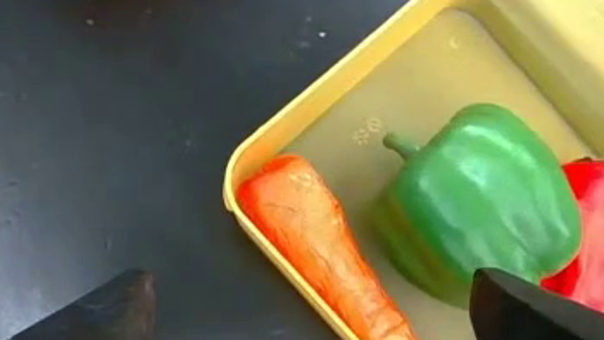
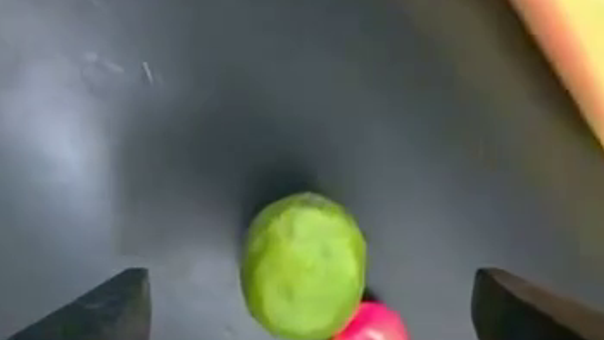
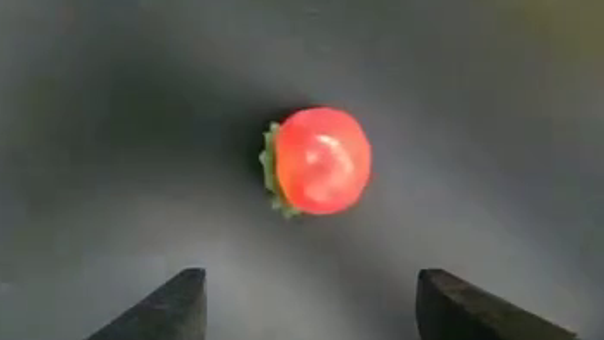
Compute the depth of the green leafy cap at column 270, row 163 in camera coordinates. Approx. 173 mm.
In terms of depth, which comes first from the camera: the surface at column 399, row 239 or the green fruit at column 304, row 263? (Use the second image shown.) The green fruit at column 304, row 263.
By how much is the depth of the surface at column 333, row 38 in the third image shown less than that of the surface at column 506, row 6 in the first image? 107 mm.
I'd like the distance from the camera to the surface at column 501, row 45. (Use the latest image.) Approx. 200 mm.
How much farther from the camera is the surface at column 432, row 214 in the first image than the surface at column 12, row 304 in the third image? 46 mm.
